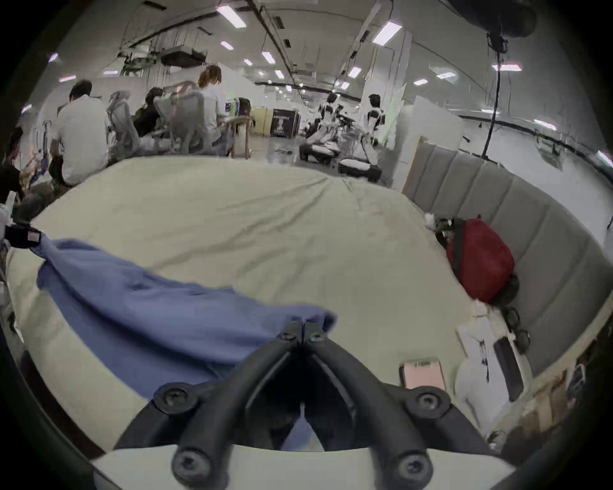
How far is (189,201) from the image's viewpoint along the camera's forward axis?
424 millimetres

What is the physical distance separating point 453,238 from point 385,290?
349 mm

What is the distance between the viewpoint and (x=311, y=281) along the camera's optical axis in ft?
0.951

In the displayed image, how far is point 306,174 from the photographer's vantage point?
0.815 meters

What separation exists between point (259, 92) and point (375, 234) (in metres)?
7.882

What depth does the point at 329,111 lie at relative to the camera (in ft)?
9.354

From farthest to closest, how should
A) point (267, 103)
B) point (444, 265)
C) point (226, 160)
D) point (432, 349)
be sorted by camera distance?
1. point (267, 103)
2. point (226, 160)
3. point (444, 265)
4. point (432, 349)

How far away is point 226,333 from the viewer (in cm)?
15.5

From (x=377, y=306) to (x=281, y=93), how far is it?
25.854ft

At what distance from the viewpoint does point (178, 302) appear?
173mm

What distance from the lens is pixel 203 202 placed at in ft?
1.414

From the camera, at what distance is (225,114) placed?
121.9 cm

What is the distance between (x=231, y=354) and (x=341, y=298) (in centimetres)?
18.3

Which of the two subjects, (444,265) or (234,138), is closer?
(444,265)

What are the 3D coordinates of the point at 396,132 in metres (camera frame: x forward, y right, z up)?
(2.737, 1.694, 2.138)

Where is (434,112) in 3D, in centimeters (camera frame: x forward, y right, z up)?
(187.4, 201.0, 209.4)

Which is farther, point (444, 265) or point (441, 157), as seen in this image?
point (441, 157)

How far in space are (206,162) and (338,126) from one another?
10.286 ft

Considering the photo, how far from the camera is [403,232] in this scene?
517 millimetres

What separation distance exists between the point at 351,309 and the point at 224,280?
0.196m

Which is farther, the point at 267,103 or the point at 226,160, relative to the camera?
the point at 267,103

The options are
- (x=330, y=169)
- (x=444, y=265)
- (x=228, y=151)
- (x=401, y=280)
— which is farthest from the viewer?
(x=330, y=169)

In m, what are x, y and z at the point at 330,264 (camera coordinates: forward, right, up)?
(0.334, 0.045, -0.036)
